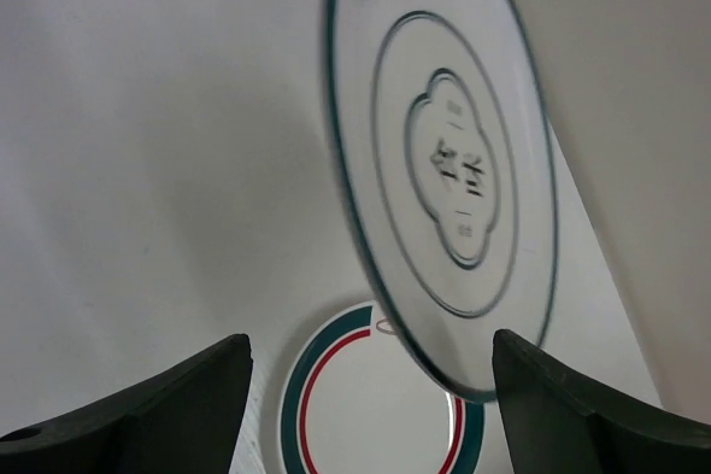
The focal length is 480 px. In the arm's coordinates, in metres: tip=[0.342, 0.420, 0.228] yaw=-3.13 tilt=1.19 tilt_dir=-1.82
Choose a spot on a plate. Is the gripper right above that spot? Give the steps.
Plate: at (381, 446)
Spot straight below the gripper: (218, 371)
Offset right in the image ≈ 0.122 m
Offset up in the image ≈ -0.053 m
Image right, in the arm's axes = (cos(yaw), sin(yaw)) = (cos(-3.13), sin(-3.13)) = (-1.000, -0.012)
Image up, in the arm's axes = (-sin(yaw), cos(yaw)) = (0.012, -1.000)
Move = offset right × image right + offset up × image up = 0.122 × (-1.000, -0.012) + (-0.053) × (0.012, -1.000) = (-0.123, 0.052) m
Target = tip + move = (0.342, 0.420) + (-0.123, 0.052) = (0.219, 0.472) m
Length of the move = √((-0.123)² + 0.052²) = 0.134 m
Lined up (within 0.02 m)? 0.134 ≥ 0.02, so no
